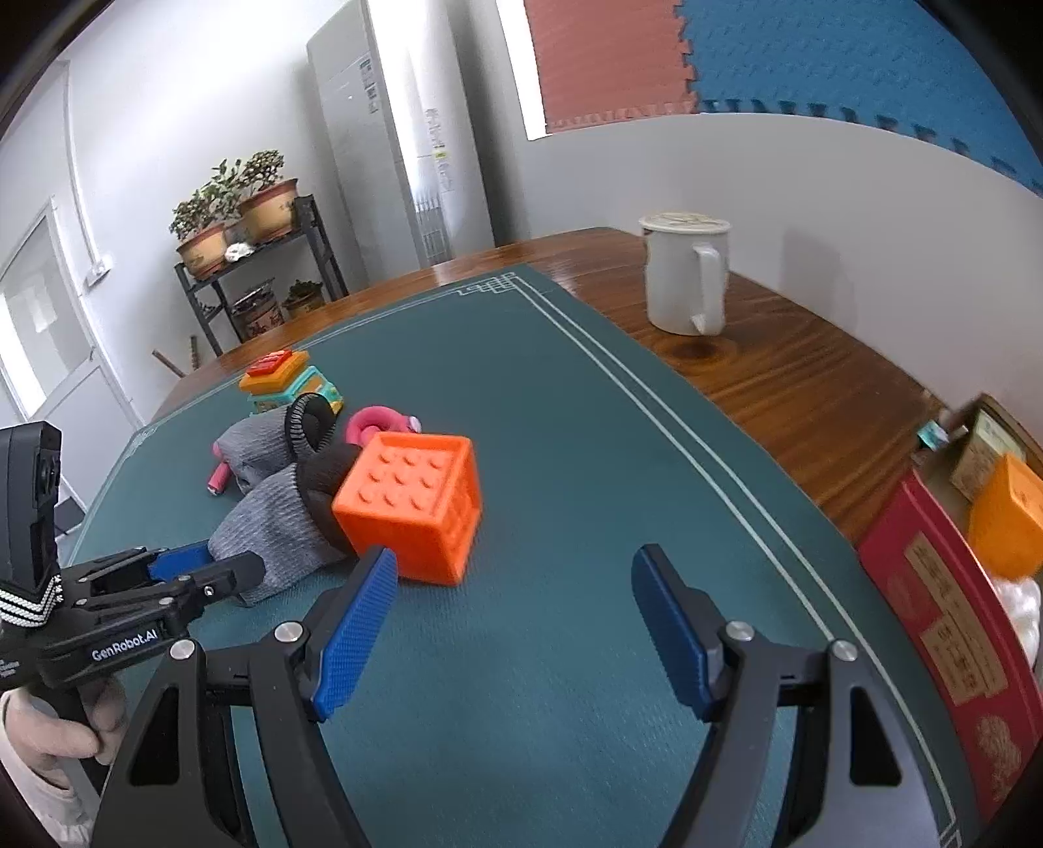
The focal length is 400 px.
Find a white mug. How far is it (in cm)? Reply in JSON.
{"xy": [686, 245], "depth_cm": 27.2}
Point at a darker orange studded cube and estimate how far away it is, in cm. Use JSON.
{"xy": [411, 496], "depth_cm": 16.6}
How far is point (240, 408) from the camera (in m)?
0.406
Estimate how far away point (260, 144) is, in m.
1.075
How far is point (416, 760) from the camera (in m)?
0.121
